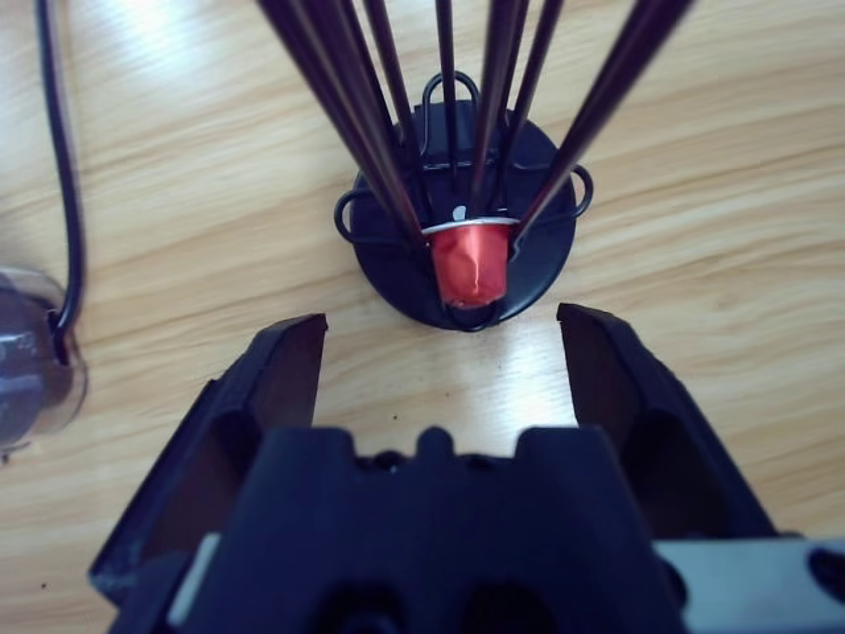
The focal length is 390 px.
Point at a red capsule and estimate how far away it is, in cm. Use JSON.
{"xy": [469, 262], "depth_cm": 13.4}
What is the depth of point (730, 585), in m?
0.04
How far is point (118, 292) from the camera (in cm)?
21.0
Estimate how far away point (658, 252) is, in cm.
19.5
